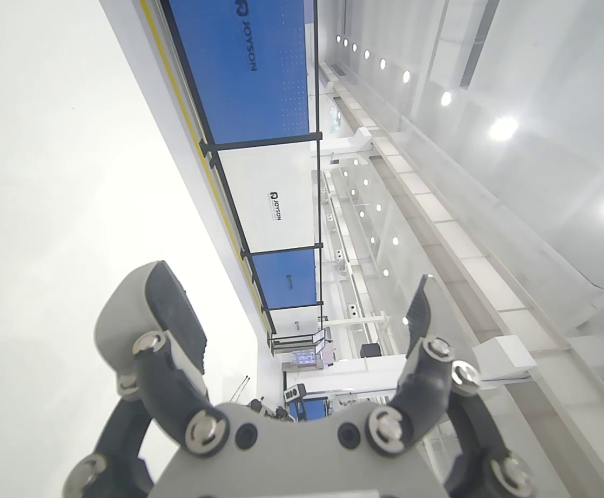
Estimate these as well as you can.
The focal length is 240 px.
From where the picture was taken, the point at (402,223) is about 5.41m away.
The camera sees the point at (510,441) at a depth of 3.01m.
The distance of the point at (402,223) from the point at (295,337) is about 3.56m.
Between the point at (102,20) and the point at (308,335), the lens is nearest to the point at (102,20).
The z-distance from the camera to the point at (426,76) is 4.90m.
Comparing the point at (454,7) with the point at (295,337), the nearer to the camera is the point at (295,337).
